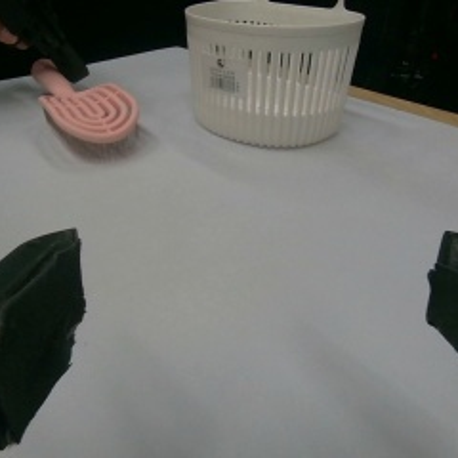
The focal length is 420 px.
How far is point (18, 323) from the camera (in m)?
0.07
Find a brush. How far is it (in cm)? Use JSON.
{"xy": [92, 109], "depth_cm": 36.0}
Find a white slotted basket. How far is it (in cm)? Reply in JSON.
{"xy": [273, 73], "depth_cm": 32.5}
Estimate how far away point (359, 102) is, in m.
0.47
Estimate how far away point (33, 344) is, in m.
0.07
